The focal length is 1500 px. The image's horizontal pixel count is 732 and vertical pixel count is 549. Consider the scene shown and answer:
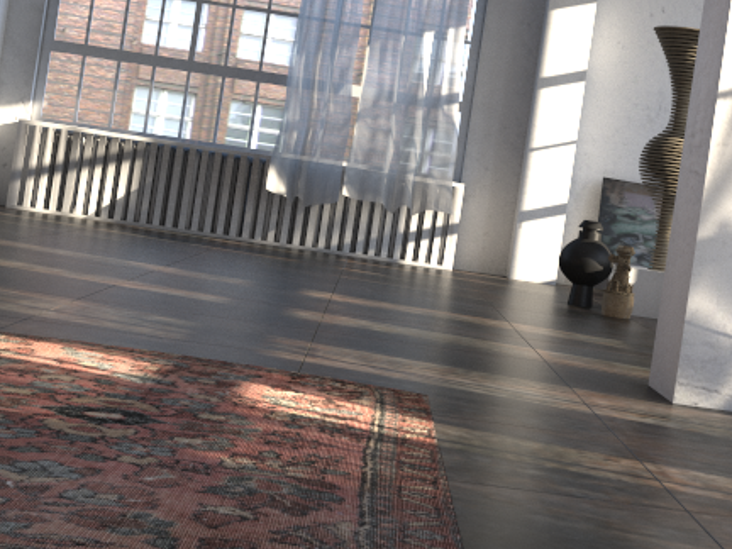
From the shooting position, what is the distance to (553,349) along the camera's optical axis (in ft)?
25.7

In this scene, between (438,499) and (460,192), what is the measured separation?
441 inches

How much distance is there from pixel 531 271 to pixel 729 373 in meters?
8.54

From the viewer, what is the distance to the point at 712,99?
620 cm

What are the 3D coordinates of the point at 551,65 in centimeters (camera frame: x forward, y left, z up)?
(1458, -182, 206)

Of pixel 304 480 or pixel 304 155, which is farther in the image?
pixel 304 155

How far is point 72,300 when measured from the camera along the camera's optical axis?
23.0 feet

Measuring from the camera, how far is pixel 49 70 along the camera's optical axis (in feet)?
49.1

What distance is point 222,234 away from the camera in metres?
14.7

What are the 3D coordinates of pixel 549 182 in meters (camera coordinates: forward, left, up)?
(14.65, -1.81, 0.91)

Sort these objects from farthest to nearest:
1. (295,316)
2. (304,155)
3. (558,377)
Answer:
(304,155) → (295,316) → (558,377)

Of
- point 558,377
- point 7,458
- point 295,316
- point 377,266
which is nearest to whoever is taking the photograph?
point 7,458

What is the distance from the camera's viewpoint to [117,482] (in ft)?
10.9

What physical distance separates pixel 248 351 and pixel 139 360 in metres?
0.89

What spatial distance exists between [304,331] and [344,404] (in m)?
2.21

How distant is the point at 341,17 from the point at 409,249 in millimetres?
2387

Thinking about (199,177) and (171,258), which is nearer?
(171,258)

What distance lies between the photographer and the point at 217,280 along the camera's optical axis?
369 inches

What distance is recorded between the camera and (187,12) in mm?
14933

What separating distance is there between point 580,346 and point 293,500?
5.07 m

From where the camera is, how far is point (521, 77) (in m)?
15.0

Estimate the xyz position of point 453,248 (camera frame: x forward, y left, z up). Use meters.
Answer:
(14.73, -0.86, 0.26)
